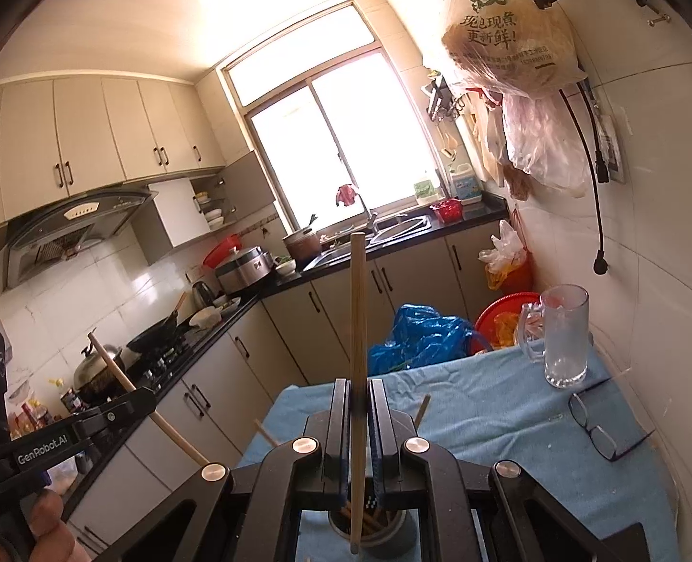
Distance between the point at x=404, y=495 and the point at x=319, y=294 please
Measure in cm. That's roughly 154.5 centimeters.
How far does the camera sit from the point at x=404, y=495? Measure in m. Maybe 0.057 meters.
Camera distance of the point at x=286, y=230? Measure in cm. Estimated at 208.5 centimeters.
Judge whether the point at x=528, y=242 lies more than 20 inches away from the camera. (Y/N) Y
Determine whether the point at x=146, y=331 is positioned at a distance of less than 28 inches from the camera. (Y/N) N
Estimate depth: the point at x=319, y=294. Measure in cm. About 159.4 centimeters.
